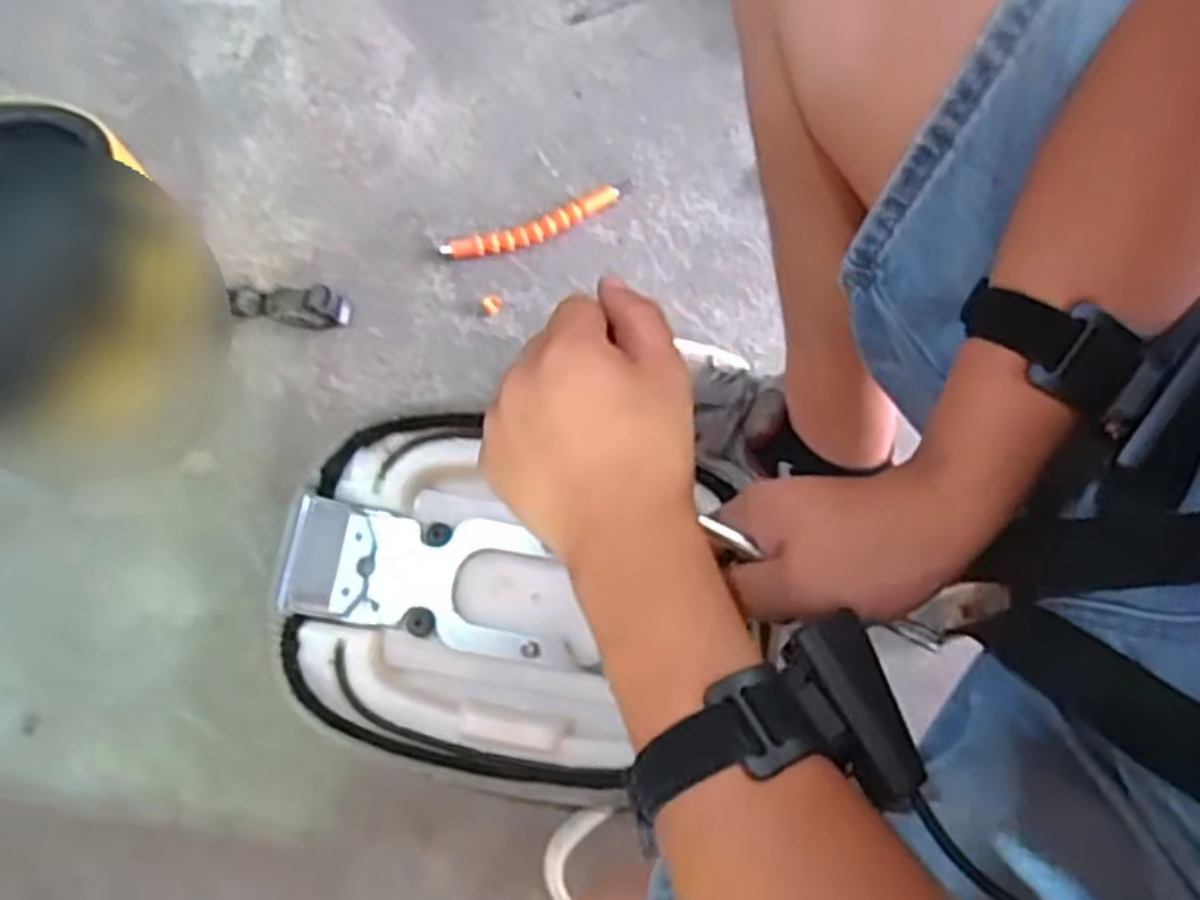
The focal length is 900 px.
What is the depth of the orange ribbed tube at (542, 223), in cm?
81.1
